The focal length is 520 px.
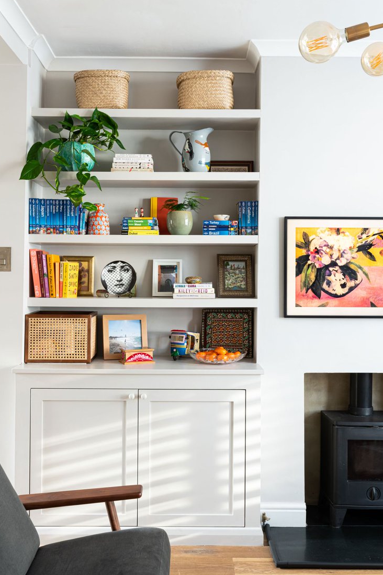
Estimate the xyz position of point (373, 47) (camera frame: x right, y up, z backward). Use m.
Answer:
(0.53, 0.70, -1.50)

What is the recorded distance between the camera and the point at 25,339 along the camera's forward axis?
2.87 m

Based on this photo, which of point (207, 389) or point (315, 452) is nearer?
point (207, 389)

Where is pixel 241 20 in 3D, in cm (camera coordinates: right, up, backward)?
(25, 135, -259)

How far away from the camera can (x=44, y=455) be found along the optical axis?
2762 mm

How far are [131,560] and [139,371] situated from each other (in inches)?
43.1

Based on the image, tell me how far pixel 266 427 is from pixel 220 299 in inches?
30.5

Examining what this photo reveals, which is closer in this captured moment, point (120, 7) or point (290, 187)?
point (120, 7)

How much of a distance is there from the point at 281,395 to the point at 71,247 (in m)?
1.52

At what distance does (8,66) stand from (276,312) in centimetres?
200

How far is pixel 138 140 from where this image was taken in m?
3.19

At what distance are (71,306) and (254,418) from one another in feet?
3.81

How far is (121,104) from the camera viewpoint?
2.90 meters

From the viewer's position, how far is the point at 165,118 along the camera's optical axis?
114 inches

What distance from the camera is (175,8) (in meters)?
2.48

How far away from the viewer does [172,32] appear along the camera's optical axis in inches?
108

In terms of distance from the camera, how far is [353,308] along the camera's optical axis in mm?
2936

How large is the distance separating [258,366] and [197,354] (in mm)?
339

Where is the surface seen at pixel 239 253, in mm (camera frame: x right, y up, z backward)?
(297, 207, -3185)

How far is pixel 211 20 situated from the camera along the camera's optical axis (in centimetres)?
259
